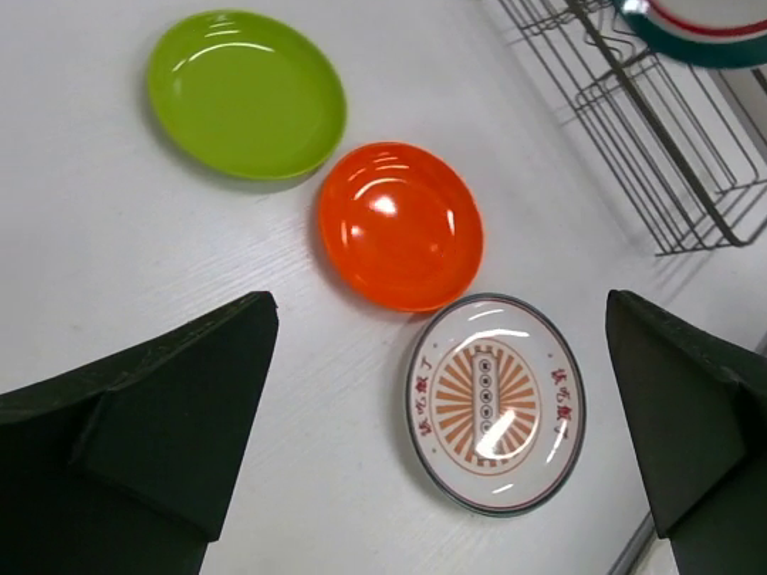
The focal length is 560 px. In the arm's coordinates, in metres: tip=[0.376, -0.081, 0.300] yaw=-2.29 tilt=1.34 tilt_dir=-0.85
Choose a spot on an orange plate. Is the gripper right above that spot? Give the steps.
Orange plate: pixel (399, 219)
Where the gripper would land: (253, 415)
Offset right in the image ≈ 0.096 m
Offset up in the image ≈ 0.165 m
Image right, in the arm's axes = (cos(yaw), sin(yaw)) = (cos(-2.29), sin(-2.29)) = (-0.659, -0.752)
Image up, in the arm's axes = (-sin(yaw), cos(yaw)) = (0.752, -0.659)
Move = offset right · image right + offset up · image up = 0.096 · (-0.659, -0.752) + 0.165 · (0.752, -0.659) = (0.061, -0.181) m
Goal = tip + move = (0.376, -0.081) + (0.061, -0.181) = (0.437, -0.262) m
Distance to move = √(0.061² + (-0.181)²) = 0.191 m
Lined up (within 0.02 m)? 0.191 ≥ 0.02, so no
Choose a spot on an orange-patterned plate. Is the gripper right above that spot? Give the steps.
Orange-patterned plate: pixel (497, 411)
Where the gripper would land: (253, 415)
Offset right in the image ≈ 0.197 m
Offset up in the image ≈ 0.015 m
Image right, in the arm's axes = (cos(yaw), sin(yaw)) = (cos(-2.29), sin(-2.29)) = (-0.659, -0.752)
Image up, in the arm's axes = (-sin(yaw), cos(yaw)) = (0.752, -0.659)
Move = offset right · image right + offset up · image up = 0.197 · (-0.659, -0.752) + 0.015 · (0.752, -0.659) = (-0.119, -0.158) m
Goal = tip + move = (0.376, -0.081) + (-0.119, -0.158) = (0.257, -0.239) m
Distance to move = √((-0.119)² + (-0.158)²) = 0.198 m
Lined up (within 0.02 m)? 0.198 ≥ 0.02, so no
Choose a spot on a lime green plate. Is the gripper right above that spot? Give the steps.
Lime green plate: pixel (247, 95)
Where the gripper would land: (253, 415)
Offset right in the image ≈ -0.041 m
Offset up in the image ≈ 0.242 m
Image right, in the arm's axes = (cos(yaw), sin(yaw)) = (cos(-2.29), sin(-2.29)) = (-0.659, -0.752)
Image up, in the arm's axes = (-sin(yaw), cos(yaw)) = (0.752, -0.659)
Move = offset right · image right + offset up · image up = -0.041 · (-0.659, -0.752) + 0.242 · (0.752, -0.659) = (0.209, -0.129) m
Goal = tip + move = (0.376, -0.081) + (0.209, -0.129) = (0.585, -0.210) m
Distance to move = √(0.209² + (-0.129)²) = 0.246 m
Lined up (within 0.02 m)? 0.246 ≥ 0.02, so no
